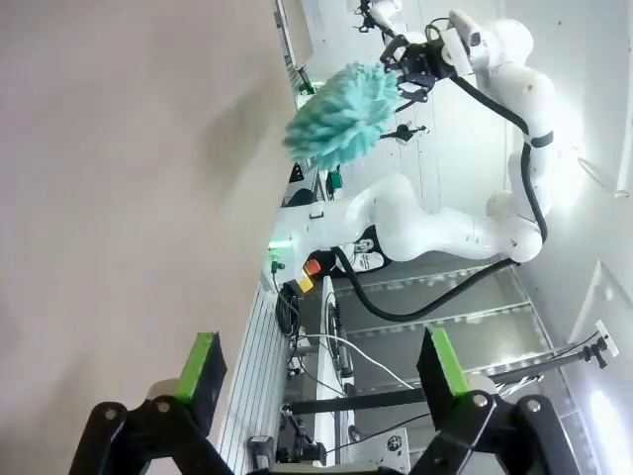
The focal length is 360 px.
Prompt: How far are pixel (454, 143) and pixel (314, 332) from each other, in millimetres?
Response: Looks like 3343mm.

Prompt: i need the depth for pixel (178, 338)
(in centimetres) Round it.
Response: Roughly 24cm from the viewpoint.

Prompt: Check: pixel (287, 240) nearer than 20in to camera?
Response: no

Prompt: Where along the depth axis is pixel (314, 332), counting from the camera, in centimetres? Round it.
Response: Estimated at 109cm.

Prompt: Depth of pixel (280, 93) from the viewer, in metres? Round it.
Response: Around 0.69m.

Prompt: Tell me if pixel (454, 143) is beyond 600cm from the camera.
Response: no

